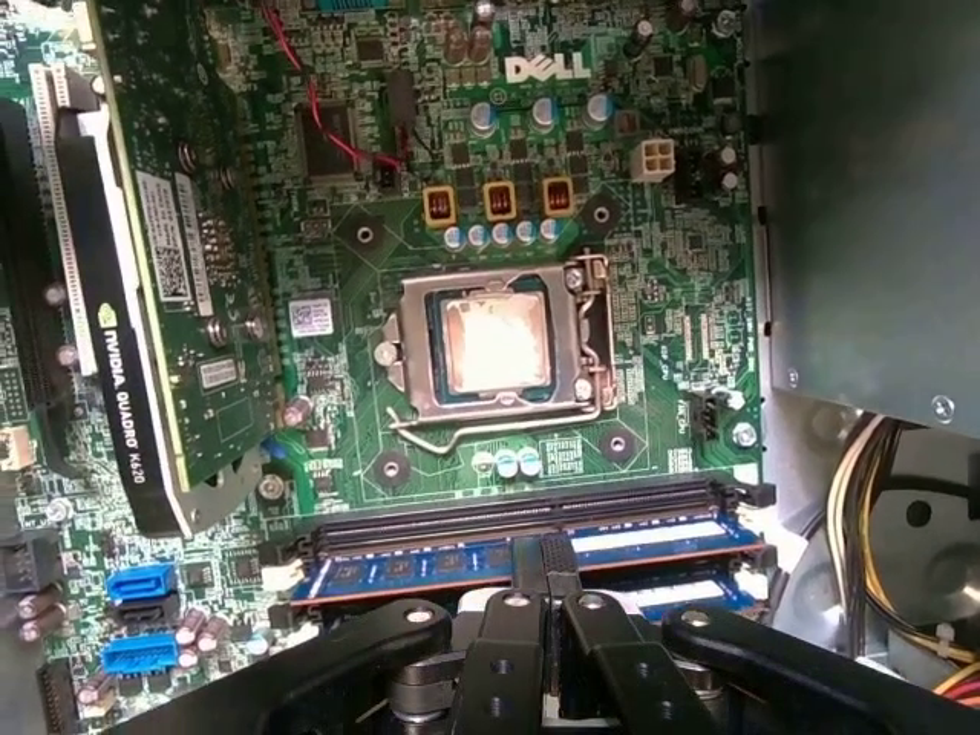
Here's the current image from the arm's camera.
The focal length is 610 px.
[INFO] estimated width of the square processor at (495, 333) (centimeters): 3
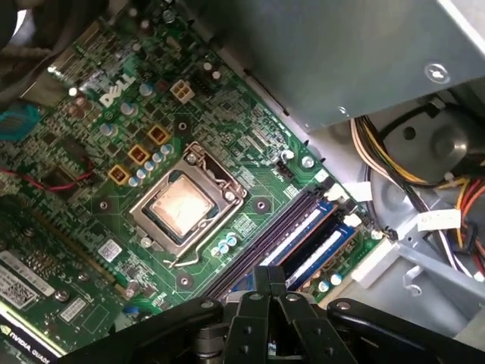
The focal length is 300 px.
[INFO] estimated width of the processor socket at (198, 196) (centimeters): 7
